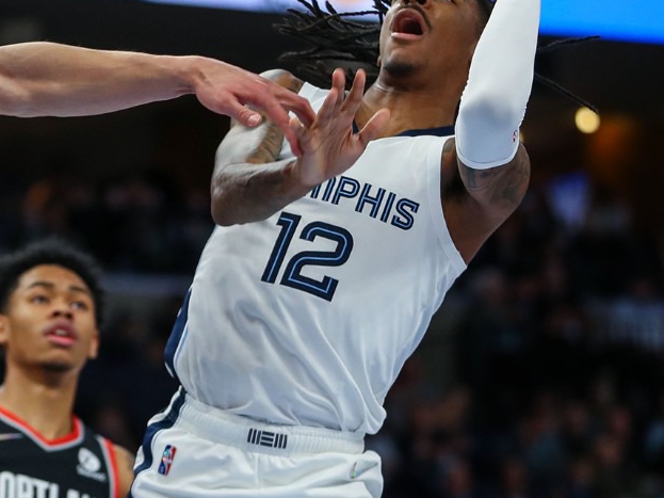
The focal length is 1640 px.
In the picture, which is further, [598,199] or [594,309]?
[598,199]

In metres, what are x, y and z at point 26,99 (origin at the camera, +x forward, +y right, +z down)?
(4.08, -0.77, -0.37)

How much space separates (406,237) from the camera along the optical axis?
14.2 ft

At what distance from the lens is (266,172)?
397 cm

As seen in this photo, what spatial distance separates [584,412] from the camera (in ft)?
48.0

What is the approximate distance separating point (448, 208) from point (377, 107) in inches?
16.0

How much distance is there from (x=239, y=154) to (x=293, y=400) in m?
0.66

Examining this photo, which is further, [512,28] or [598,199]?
[598,199]

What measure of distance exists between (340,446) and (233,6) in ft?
34.8

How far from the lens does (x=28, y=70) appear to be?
4.09 meters

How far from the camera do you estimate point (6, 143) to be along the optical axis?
2127cm

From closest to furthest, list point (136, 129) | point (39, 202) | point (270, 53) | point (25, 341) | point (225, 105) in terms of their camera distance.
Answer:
point (225, 105) → point (25, 341) → point (39, 202) → point (270, 53) → point (136, 129)

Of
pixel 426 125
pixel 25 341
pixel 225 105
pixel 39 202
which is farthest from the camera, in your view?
pixel 39 202

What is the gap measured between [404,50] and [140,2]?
11194mm

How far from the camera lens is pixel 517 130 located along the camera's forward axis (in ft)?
13.1

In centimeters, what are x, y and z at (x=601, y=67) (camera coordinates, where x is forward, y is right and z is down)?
(1910, 312, -210)

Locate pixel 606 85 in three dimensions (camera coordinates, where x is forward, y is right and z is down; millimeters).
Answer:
(20110, 3354, -1992)

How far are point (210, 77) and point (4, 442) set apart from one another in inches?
99.5

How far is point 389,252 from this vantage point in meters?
4.32

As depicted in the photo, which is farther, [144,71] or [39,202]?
[39,202]

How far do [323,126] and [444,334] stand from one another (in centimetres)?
1281

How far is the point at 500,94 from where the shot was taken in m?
3.90

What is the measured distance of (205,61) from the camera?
391 centimetres
